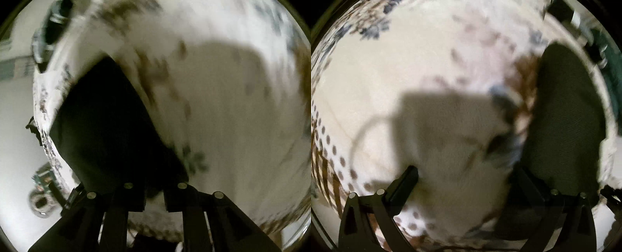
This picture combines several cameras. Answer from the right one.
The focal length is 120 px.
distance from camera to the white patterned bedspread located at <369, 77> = 8.3 cm
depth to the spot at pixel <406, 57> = 9.2 cm
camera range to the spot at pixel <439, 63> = 9.9 cm
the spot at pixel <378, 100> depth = 8.7 cm
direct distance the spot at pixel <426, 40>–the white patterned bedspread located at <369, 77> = 6.9 cm
